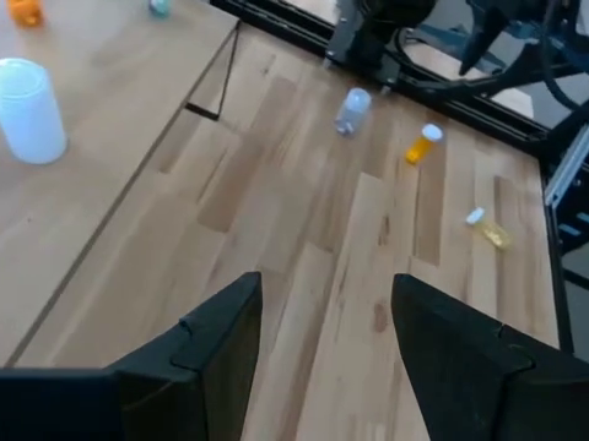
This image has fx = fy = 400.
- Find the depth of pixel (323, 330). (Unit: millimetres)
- About 425 mm.
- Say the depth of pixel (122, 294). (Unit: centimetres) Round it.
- About 38 cm.
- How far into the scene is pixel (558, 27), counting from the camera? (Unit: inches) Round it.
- About 16 in.
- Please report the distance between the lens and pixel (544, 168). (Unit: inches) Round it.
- About 27 in.
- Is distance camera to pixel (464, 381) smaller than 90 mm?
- Yes.
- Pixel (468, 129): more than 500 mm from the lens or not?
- Yes.
